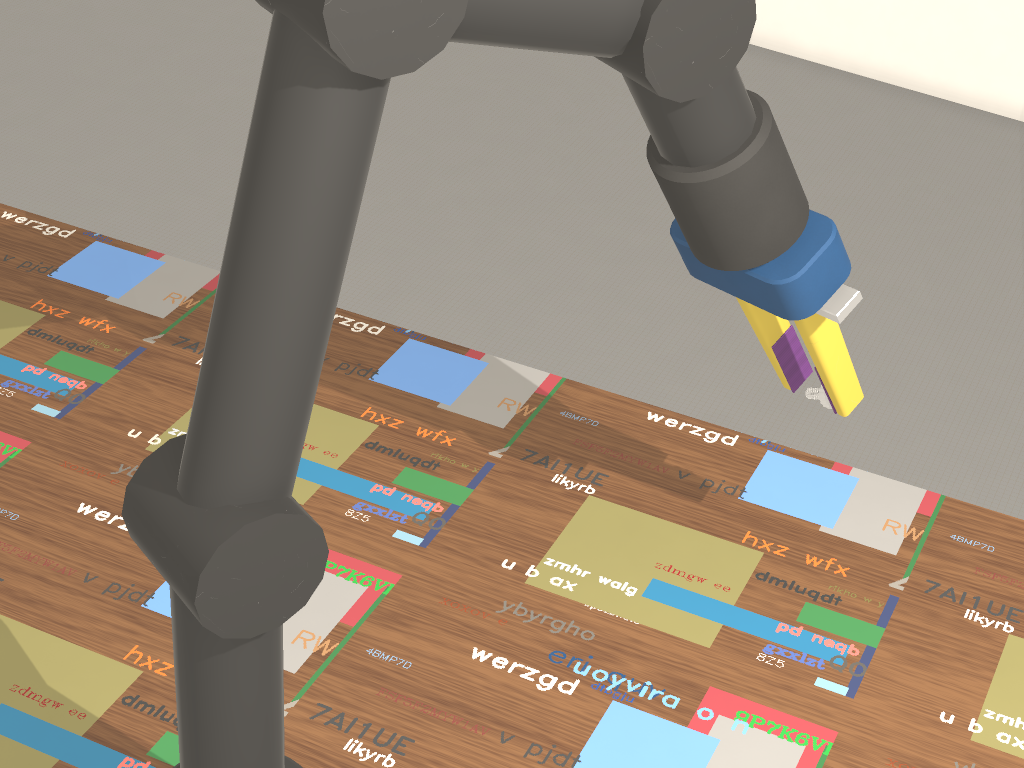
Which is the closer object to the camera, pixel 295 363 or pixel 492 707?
pixel 295 363

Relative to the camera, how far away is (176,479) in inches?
27.15

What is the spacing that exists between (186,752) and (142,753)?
113 mm

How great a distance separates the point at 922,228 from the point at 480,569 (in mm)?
2347

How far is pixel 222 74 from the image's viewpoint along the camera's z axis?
3.52m

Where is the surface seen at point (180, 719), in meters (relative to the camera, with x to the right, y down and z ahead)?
(-0.136, 0.138, 0.746)

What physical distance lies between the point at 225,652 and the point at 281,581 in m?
0.04

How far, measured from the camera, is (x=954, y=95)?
11.873 ft

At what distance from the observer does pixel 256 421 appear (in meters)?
0.66

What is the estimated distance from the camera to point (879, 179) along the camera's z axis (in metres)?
3.32

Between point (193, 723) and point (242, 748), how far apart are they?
22mm

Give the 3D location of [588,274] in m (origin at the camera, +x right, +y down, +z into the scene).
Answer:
(0.125, -0.179, 2.976)

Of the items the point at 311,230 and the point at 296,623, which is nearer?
the point at 311,230

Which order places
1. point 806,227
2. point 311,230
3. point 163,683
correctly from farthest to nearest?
1. point 163,683
2. point 806,227
3. point 311,230

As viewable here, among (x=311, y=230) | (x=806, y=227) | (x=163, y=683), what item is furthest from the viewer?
(x=163, y=683)

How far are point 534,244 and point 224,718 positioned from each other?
7.718 feet

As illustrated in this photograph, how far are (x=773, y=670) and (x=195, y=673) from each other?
33.4 cm

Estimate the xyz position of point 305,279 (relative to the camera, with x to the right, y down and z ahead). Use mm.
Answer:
(-72, -37, 636)

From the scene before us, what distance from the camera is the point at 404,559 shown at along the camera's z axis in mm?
983

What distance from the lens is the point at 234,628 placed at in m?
0.69

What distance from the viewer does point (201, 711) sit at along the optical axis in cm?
72.9

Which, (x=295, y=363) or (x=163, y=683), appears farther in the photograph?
(x=163, y=683)

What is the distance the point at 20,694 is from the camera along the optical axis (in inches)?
34.68
